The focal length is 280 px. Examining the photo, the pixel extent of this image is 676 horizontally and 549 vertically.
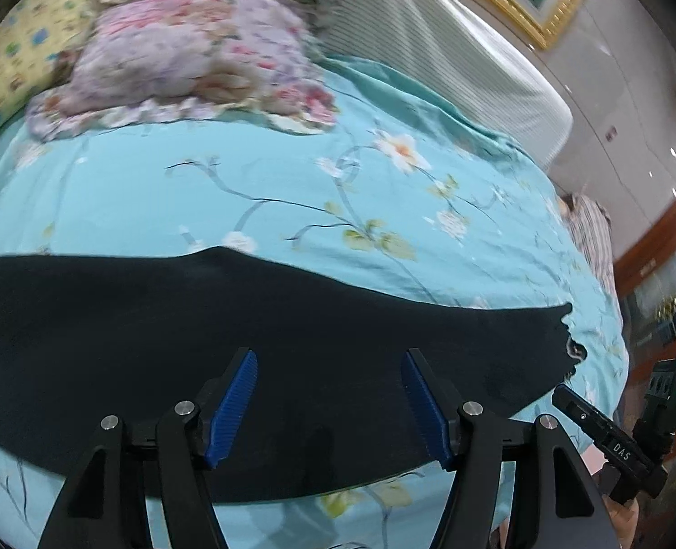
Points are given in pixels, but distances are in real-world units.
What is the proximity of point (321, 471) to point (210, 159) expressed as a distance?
299 mm

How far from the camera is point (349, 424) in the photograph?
0.564ft

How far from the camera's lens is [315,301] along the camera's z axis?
0.687 feet

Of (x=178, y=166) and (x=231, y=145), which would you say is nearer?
(x=178, y=166)

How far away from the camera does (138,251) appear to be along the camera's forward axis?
179 millimetres

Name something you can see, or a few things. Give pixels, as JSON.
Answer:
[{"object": "pink floral pillow", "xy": [190, 58]}]

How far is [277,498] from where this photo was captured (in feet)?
0.41

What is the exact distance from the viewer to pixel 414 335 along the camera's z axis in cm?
23.1

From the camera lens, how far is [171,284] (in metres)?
0.17

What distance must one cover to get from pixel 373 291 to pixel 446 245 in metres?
0.15

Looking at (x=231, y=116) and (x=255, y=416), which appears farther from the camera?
(x=231, y=116)

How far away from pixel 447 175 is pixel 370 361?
37.1 cm

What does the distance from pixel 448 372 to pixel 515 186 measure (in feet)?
1.80

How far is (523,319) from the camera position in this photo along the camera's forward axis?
0.980 ft

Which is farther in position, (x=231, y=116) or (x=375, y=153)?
(x=375, y=153)

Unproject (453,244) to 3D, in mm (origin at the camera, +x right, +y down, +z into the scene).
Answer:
(149, -39, 336)

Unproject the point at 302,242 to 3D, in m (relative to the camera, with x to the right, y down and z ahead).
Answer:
(-0.032, -0.029, 0.247)

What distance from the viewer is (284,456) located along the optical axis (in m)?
0.14
